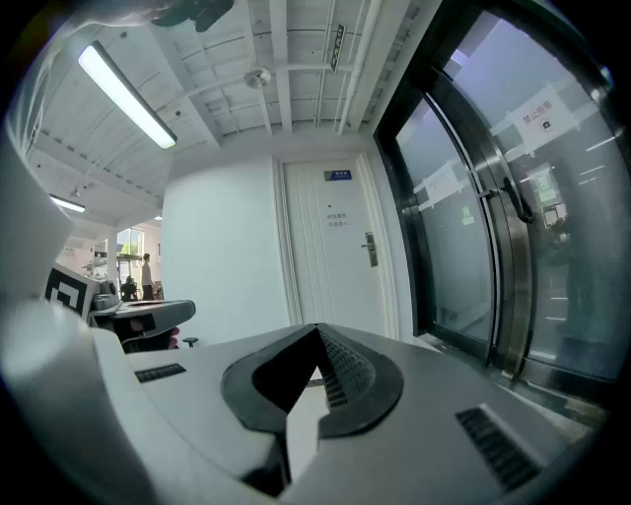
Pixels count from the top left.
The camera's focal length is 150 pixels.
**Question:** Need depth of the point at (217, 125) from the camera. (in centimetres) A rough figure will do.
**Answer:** approximately 122 cm

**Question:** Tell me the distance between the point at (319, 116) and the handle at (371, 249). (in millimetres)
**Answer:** approximately 1624 mm

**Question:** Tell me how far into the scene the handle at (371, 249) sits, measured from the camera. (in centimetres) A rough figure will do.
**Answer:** approximately 138 cm

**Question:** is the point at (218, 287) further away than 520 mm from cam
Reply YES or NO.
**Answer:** YES

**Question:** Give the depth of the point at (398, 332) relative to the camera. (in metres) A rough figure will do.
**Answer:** approximately 1.28 m

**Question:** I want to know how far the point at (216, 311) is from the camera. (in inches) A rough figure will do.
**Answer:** approximately 46 in

